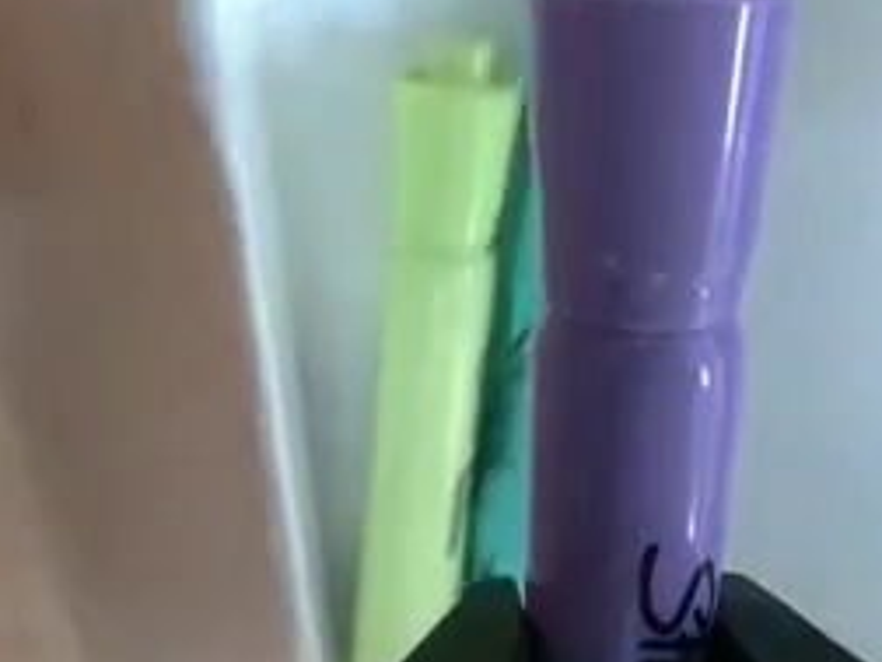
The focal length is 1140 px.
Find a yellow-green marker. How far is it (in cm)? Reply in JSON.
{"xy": [439, 323], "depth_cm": 15.5}
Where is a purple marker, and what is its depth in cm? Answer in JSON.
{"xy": [649, 323], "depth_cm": 8.1}
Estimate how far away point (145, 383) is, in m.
0.184
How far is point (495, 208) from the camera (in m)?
0.150
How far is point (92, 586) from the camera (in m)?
0.198
